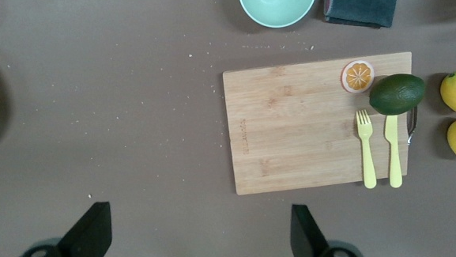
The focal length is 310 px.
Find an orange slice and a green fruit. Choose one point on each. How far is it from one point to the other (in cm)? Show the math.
Orange slice: pixel (358, 74), depth ≈ 52.6 cm
Green fruit: pixel (398, 92), depth ≈ 48.0 cm
Offset across the image ≈ 5.5 cm
Depth offset = 52.6 − 48.0 = 4.6 cm
Total distance = √(offset across the image² + depth offset²) = √(5.5² + 4.6²) = 7.2 cm
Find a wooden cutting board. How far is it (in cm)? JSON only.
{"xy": [291, 112], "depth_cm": 54.5}
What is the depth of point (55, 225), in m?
0.608
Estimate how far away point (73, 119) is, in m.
0.557
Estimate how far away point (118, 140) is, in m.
0.567
